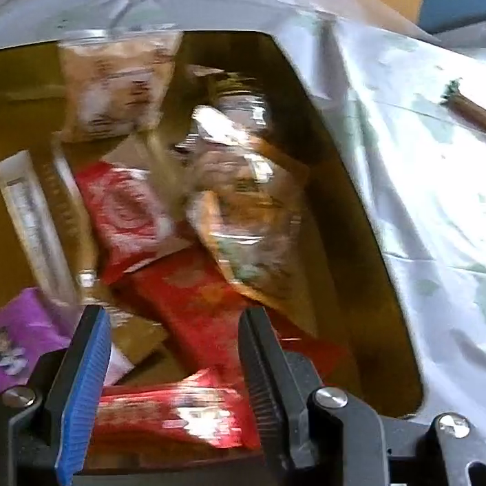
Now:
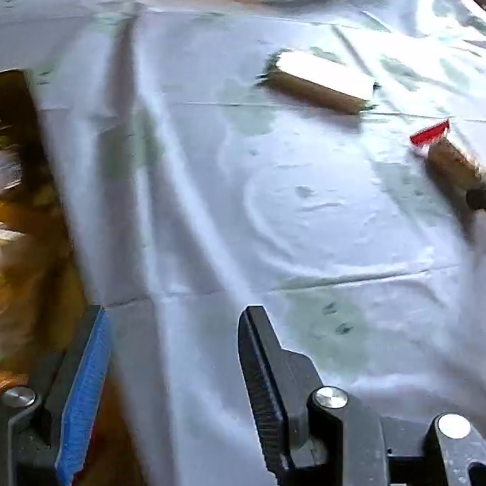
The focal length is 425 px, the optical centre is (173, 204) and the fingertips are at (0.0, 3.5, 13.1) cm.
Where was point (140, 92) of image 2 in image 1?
[352, 84]
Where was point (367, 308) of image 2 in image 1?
out of view
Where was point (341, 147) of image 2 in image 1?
out of view
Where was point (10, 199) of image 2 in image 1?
[265, 138]
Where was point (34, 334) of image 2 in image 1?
[283, 260]
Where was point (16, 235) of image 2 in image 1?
[277, 167]
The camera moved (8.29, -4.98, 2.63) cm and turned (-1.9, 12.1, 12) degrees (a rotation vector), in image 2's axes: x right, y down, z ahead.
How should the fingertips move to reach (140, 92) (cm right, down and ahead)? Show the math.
Match in image 1: (352, 84)
Lens distortion: too large to triangulate
Depth by eye ≈ 33.5 cm
Right of the camera ≈ -2.7 cm
Down from the camera ≈ -9.1 cm
Offset = (right, down, depth) − fingertips = (-2.7, -9.1, 33.5) − (0.0, 3.5, 13.1) = (-2.7, -12.6, 20.4) cm
Between the fingers? no
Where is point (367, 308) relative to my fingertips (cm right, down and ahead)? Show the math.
Match in image 1: out of view, so can't triangulate
Depth by eye ≈ 23.1 cm
Right of the camera ≈ 11.6 cm
Down from the camera ≈ 6.2 cm
Offset = (right, down, depth) − fingertips = (11.6, 6.2, 23.1) − (0.0, 3.5, 13.1) = (11.6, 2.7, 10.0) cm
Between the fingers? no
